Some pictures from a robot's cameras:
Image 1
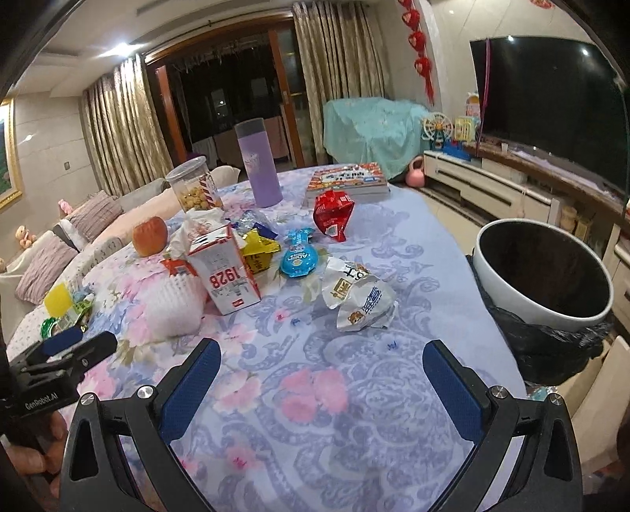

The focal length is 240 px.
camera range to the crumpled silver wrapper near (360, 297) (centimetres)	18.8
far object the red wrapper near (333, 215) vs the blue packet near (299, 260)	red wrapper
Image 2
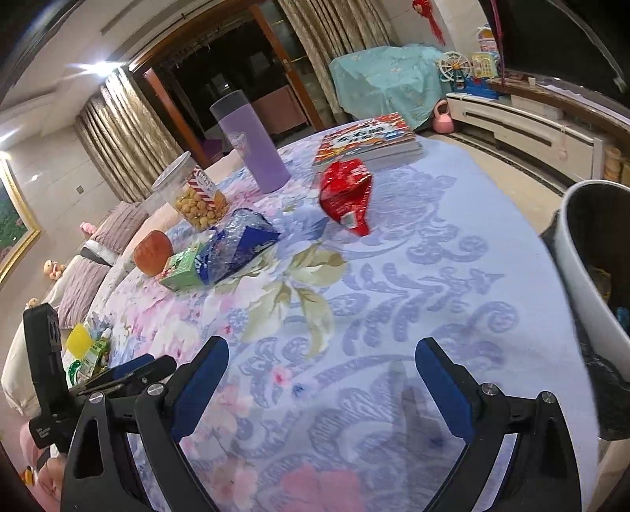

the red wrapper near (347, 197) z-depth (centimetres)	21.9
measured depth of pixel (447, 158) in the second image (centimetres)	25.9
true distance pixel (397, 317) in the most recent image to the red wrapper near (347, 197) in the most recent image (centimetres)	12.3
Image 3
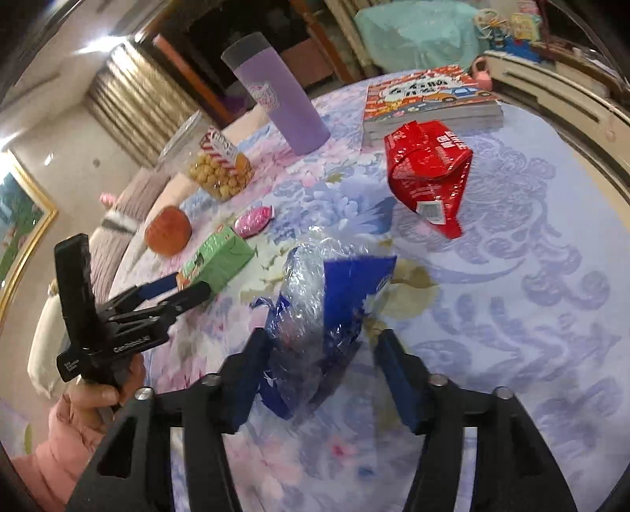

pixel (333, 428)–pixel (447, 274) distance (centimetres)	10.4
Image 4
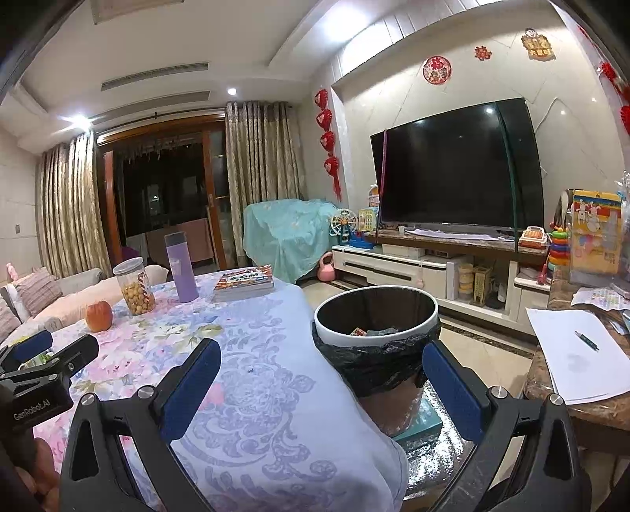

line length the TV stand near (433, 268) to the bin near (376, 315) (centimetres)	97.5
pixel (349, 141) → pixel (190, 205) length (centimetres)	260.1
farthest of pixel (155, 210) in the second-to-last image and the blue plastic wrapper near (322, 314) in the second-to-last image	pixel (155, 210) in the second-to-last image
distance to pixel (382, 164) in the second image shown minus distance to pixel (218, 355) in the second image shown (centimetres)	20.2
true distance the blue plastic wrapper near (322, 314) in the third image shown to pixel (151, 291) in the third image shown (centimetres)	21.8
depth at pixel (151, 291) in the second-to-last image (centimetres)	22.1
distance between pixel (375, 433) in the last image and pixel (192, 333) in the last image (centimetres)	37.7
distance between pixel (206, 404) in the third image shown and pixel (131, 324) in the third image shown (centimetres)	12.5
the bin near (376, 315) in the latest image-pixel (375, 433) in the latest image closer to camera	pixel (375, 433) in the latest image
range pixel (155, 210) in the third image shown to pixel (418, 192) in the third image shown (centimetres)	198.1
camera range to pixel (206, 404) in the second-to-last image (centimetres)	6.2
